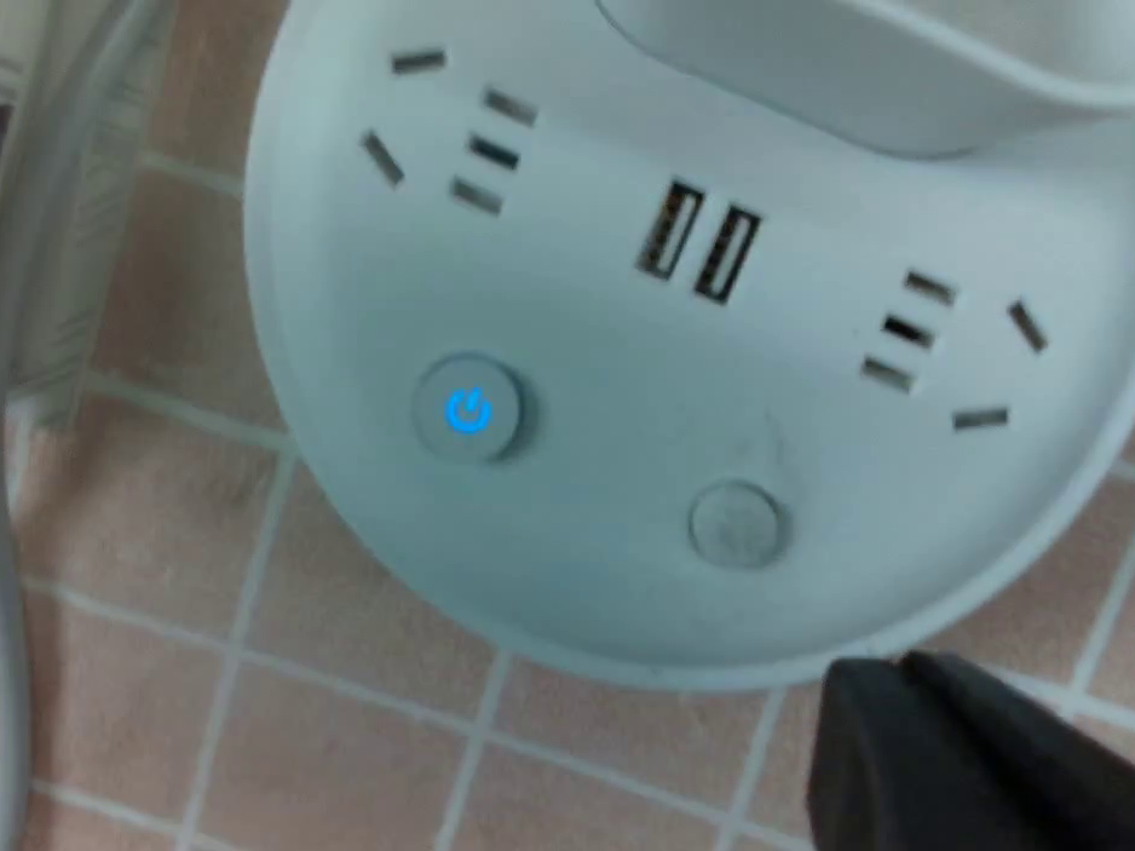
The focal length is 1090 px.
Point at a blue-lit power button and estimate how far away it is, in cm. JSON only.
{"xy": [467, 413], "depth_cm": 16.3}
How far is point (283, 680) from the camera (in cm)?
20.5
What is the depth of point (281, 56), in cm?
16.2
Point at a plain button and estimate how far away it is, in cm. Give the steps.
Position in the image: (738, 523)
Opposite edges: (689, 521), (787, 528)
Span in the image = √((787 − 689)² + (528 − 521)²) = 98 px
True span ≈ 1.5 cm
Depth = focal length × true span / span in the image = 1090 × 1.5 / 98 = 16.7 cm
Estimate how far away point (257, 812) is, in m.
0.210
